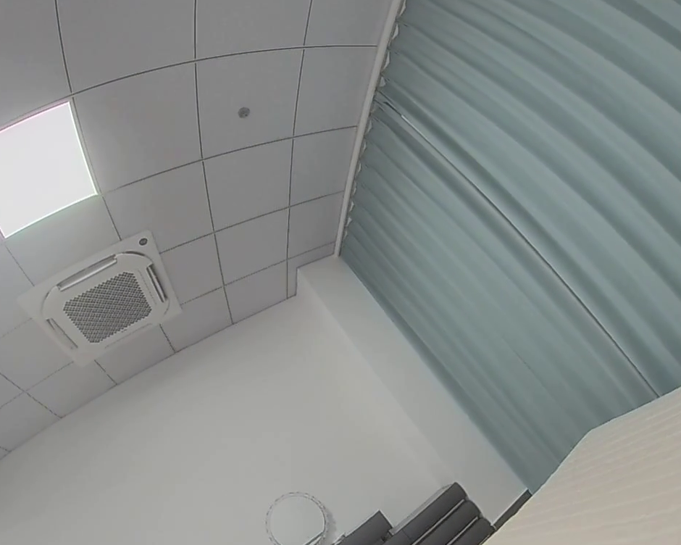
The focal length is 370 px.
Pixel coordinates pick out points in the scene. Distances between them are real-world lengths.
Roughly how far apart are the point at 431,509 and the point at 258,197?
264.1 cm

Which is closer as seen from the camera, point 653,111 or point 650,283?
point 653,111

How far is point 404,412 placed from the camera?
2886 mm

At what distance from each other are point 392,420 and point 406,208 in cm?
176.8

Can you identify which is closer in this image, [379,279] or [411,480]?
[411,480]

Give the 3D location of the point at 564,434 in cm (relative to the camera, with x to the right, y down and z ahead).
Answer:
(144.4, 100.9, 198.4)

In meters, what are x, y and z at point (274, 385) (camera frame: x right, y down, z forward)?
(-0.616, 0.969, 3.302)

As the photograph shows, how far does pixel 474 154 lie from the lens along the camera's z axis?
205.2cm

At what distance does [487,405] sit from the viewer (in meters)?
2.60

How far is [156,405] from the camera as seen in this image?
3128 millimetres

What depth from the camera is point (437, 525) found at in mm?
2325

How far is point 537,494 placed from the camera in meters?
1.22

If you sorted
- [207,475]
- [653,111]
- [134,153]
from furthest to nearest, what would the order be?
[207,475] → [134,153] → [653,111]

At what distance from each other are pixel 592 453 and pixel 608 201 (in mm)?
1130

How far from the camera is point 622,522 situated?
0.57 meters

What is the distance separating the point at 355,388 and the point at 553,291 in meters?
2.03

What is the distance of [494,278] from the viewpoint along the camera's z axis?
219.1 centimetres

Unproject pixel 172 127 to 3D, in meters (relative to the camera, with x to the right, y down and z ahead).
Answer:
(-0.925, -0.807, 2.064)

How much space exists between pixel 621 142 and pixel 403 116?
141.4cm

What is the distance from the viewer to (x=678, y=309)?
4.028 feet

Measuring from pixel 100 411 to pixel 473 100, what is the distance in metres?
3.69

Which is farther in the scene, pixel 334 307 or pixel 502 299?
pixel 334 307

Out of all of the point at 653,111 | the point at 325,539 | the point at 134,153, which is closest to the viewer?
the point at 653,111
